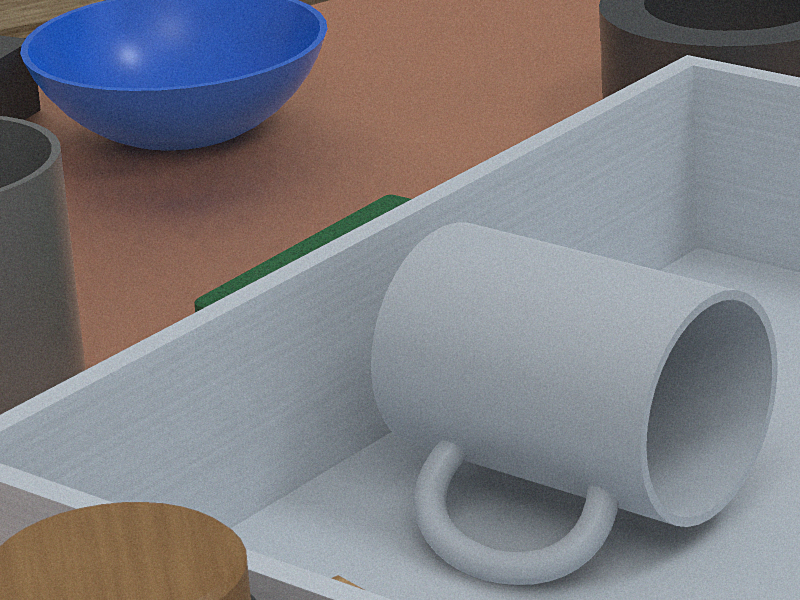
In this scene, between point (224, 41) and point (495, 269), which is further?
point (224, 41)

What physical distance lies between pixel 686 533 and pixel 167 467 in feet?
0.53

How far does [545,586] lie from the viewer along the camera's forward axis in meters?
0.94

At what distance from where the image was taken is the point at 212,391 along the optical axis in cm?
96.5

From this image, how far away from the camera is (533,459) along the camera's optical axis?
946mm

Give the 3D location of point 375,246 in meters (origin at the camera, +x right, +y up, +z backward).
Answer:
(-0.008, 0.017, -1.013)

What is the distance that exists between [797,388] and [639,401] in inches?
6.10

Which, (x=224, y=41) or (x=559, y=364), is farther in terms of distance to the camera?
(x=224, y=41)

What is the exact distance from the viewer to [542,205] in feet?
3.55

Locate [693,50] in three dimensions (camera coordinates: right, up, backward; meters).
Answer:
(0.116, 0.098, -1.238)

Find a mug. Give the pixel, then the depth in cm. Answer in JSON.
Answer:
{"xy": [569, 387], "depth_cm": 92.6}

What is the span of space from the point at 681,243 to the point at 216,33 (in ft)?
0.96

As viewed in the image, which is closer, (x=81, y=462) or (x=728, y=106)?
(x=81, y=462)

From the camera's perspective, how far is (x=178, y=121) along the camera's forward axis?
4.161 ft

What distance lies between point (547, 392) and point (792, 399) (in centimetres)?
14.4

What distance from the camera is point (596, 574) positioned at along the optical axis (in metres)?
0.94

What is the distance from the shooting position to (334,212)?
1.23m

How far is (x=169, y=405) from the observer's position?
3.119 ft
